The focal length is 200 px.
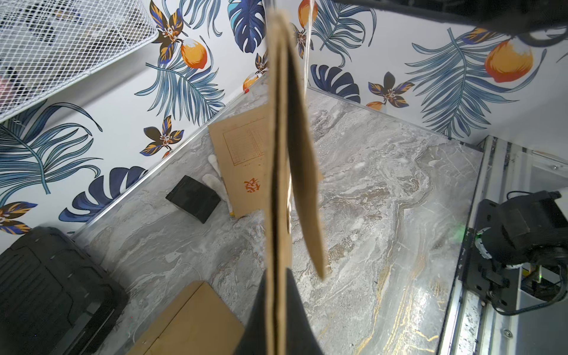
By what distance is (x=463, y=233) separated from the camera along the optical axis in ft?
1.367

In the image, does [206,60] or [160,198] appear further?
[206,60]

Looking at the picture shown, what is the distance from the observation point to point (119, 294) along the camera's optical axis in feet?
1.212

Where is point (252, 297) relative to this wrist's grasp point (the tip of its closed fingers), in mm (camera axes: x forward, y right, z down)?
(289, -53, 184)

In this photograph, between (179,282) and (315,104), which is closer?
(179,282)

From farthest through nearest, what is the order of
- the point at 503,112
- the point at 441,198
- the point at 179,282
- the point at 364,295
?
the point at 503,112
the point at 441,198
the point at 179,282
the point at 364,295

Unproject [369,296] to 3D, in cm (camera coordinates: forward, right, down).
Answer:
(37.0, 16.6, 22.5)

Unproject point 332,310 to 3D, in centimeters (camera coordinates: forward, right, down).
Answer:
(36.3, 9.6, 24.4)

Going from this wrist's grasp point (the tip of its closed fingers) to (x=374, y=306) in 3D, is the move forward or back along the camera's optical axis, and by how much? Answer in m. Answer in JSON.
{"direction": "forward", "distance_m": 0.265}

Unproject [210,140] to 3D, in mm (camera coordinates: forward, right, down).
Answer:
(626, -219, -81)

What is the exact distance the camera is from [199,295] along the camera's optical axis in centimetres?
39.0

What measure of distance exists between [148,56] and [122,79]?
2.97 inches

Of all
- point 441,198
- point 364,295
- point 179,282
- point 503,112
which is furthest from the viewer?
point 503,112

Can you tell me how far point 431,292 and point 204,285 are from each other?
432mm

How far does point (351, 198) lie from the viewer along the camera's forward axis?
0.480 metres

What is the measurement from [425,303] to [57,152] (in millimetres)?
773

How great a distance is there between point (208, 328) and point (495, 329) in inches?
19.18

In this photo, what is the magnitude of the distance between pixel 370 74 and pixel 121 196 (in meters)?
0.801

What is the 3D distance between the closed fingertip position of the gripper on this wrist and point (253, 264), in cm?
35.4

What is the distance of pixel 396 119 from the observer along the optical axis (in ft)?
2.003

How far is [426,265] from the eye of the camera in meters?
0.390

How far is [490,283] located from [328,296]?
0.288 m

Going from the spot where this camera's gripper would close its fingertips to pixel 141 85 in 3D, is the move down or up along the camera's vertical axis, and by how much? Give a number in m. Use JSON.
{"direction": "up", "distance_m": 0.234}

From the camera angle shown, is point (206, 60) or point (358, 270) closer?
point (358, 270)

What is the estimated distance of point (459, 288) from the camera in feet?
1.195

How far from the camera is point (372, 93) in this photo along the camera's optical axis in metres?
0.671

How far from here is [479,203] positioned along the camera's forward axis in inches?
17.47
